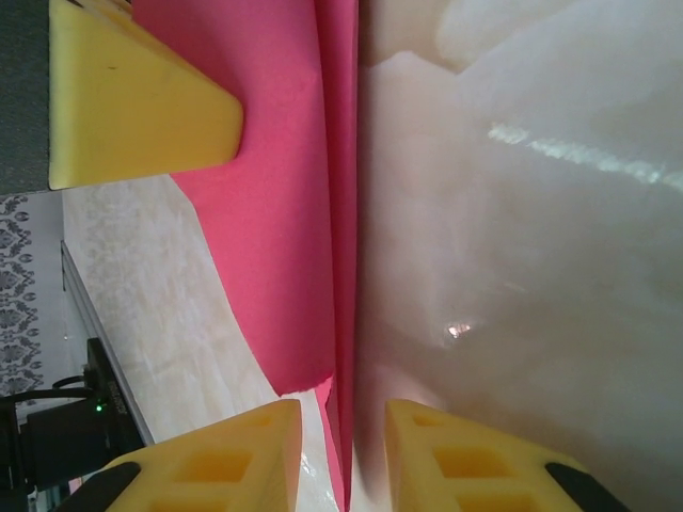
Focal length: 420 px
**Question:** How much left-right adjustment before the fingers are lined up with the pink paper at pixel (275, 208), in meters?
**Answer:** left by 0.016 m

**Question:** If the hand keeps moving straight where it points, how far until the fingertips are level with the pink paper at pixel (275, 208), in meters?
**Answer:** 0.026 m

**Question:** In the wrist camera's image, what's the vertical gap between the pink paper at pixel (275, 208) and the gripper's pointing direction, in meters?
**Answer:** up by 0.040 m

